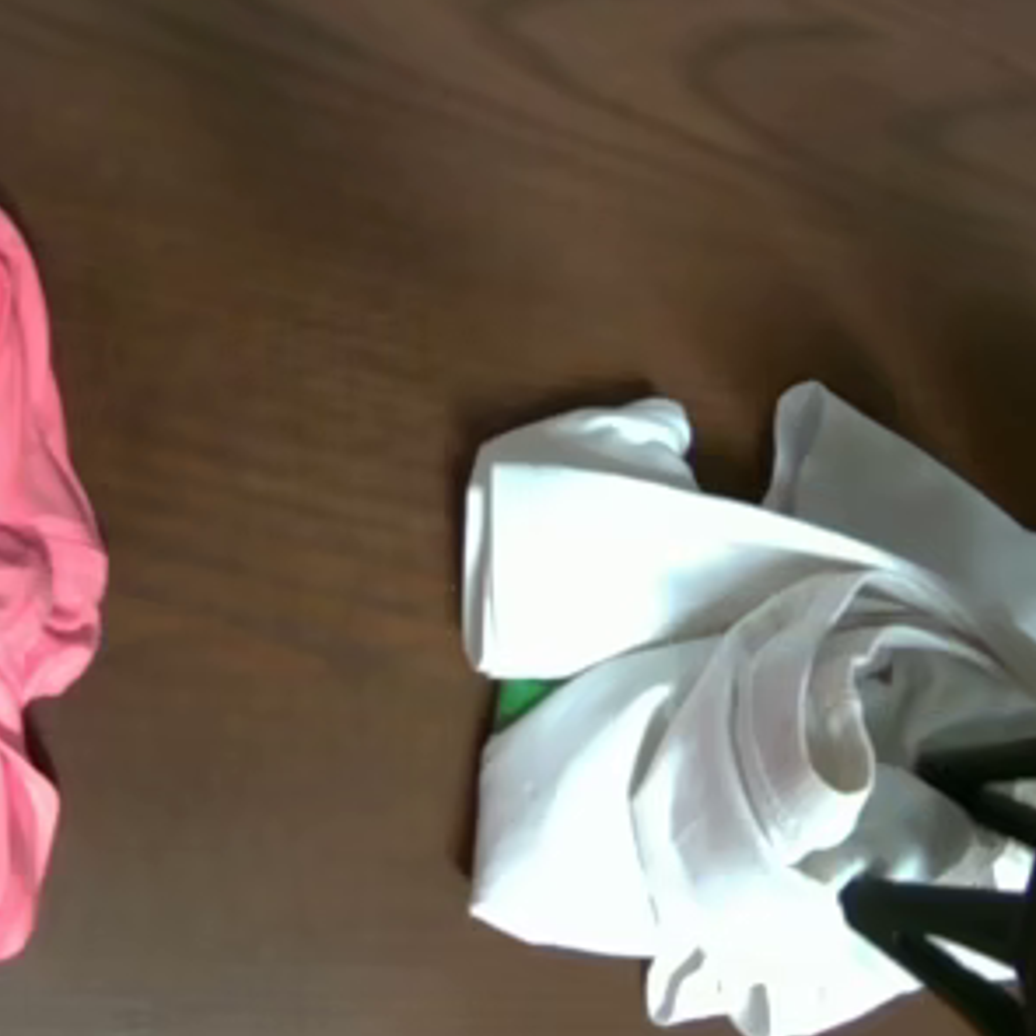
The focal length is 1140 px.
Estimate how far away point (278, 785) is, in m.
0.344
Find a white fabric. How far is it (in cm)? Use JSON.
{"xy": [789, 649], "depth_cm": 32.1}
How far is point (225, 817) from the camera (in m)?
0.337
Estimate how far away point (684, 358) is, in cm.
42.2
